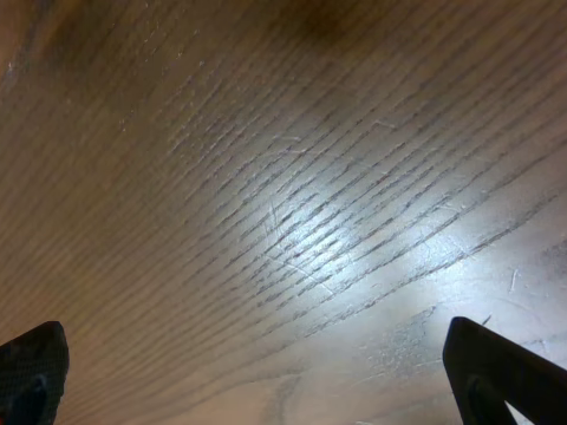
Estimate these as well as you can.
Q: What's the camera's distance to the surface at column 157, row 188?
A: 5.9 inches.
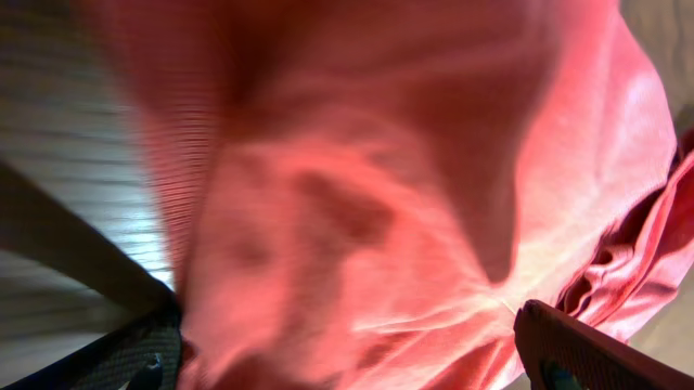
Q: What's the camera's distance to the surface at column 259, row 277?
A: 3.7 inches.
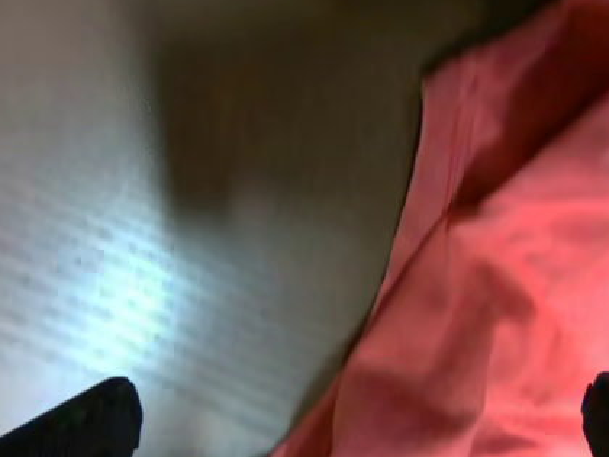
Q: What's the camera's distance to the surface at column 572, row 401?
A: 7.1 inches.
